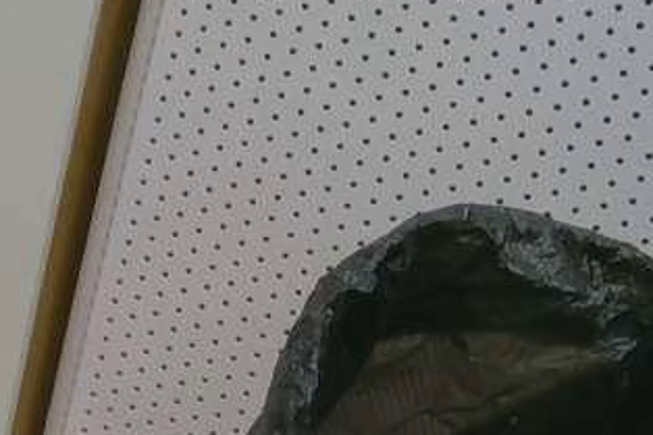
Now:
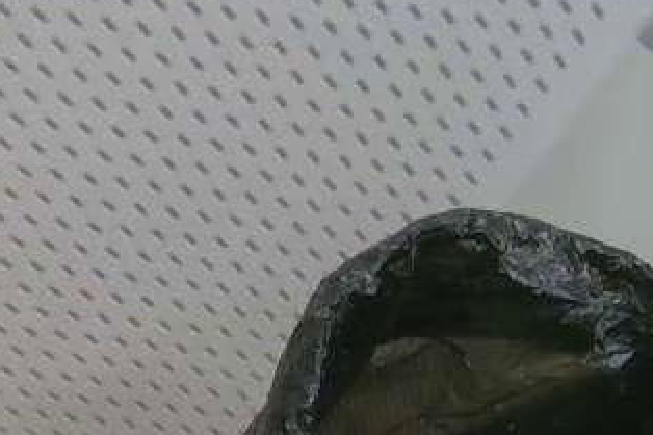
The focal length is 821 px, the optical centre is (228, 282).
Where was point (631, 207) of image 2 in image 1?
out of view
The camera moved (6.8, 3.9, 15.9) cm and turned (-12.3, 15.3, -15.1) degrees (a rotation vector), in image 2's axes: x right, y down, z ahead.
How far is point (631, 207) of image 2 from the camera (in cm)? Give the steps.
Same point in image 1: out of view, so can't triangulate
Estimated depth ~ 86.5 cm
